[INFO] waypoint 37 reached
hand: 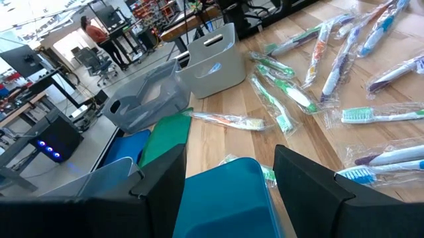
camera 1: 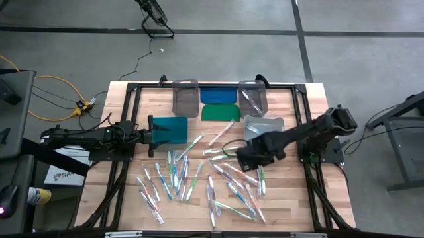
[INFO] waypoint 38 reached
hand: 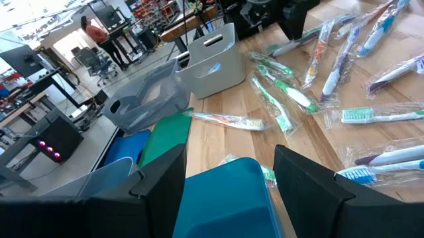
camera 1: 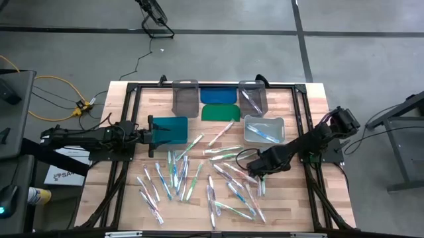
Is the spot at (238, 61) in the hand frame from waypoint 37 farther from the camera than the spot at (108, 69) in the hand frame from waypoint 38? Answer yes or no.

no

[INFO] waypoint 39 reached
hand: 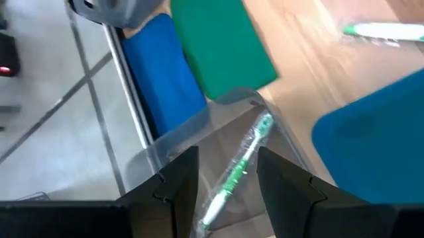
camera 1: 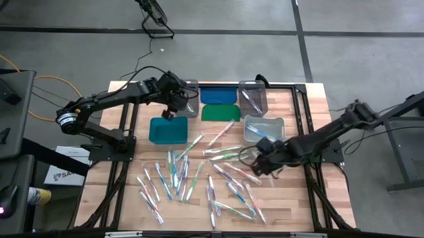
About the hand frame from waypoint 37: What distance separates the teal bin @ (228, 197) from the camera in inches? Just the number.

8.7

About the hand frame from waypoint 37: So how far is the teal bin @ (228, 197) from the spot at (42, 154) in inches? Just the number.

162.7

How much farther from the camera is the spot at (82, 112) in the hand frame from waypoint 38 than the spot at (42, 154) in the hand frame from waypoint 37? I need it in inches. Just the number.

20.6

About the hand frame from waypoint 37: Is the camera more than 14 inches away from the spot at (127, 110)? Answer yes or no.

yes

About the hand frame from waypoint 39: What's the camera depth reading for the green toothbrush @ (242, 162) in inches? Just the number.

10.6

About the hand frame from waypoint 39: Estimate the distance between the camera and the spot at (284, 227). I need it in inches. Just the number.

3.0

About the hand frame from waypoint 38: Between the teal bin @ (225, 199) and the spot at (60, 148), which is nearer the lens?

teal bin @ (225, 199)

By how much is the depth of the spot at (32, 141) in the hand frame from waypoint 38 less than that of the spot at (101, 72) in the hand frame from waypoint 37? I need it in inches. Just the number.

73.0

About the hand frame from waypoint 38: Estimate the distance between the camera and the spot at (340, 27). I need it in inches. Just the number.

17.3

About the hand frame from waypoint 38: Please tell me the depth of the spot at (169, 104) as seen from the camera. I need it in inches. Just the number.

19.1

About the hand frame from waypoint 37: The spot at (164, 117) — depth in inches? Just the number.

19.8

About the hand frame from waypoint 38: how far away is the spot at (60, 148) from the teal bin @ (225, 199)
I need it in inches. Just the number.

143.8

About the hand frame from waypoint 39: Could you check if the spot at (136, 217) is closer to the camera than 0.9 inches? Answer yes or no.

no

